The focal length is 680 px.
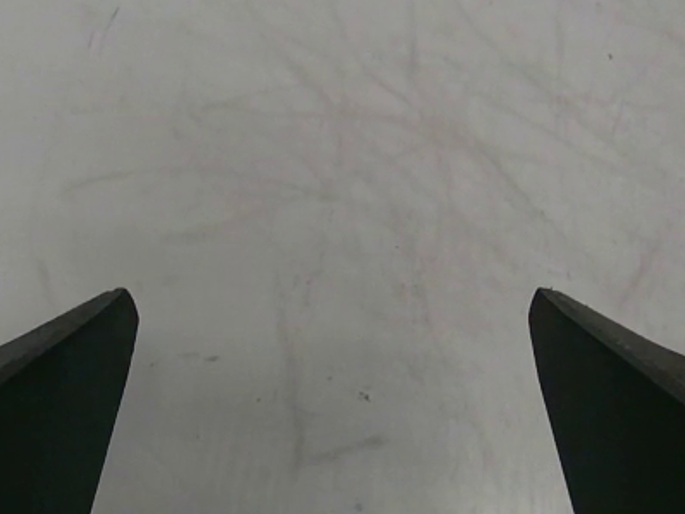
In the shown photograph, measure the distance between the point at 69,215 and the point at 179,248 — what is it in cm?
4.0

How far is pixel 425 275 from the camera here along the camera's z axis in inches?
9.16

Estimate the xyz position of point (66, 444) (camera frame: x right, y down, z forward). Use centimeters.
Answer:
(-4.7, 3.2, 11.4)

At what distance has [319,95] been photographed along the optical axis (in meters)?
0.253

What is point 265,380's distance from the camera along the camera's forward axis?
0.218m

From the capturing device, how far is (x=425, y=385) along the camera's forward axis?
8.68 inches

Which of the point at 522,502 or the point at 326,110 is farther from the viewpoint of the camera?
the point at 326,110

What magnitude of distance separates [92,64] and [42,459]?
18.6cm

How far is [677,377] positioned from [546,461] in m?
0.129

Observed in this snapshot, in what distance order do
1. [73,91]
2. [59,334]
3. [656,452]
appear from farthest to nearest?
[73,91] > [59,334] > [656,452]

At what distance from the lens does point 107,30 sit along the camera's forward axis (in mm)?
257

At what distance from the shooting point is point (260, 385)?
217 mm

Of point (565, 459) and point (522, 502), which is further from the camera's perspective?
point (522, 502)

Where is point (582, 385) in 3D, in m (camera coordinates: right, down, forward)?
(0.043, 0.023, 0.121)

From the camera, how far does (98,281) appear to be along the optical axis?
0.225 metres

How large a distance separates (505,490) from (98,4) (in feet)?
0.758

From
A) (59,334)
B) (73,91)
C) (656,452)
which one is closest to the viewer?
(656,452)

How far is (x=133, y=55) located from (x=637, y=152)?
7.69 inches

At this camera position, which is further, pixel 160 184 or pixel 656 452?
pixel 160 184

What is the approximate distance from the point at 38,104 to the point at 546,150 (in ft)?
0.621

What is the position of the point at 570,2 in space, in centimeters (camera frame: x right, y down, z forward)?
(9.5, -10.6, 27.5)

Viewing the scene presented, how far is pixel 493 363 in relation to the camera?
224mm

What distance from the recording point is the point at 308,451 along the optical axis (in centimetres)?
21.2
